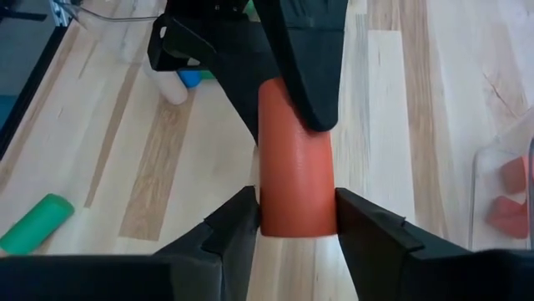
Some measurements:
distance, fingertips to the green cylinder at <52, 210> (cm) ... 29.9
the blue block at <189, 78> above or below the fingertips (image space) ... above
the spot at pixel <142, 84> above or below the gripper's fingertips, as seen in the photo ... above
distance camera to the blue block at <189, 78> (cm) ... 33.8
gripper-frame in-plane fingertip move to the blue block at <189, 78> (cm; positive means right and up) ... -11.2, 2.4
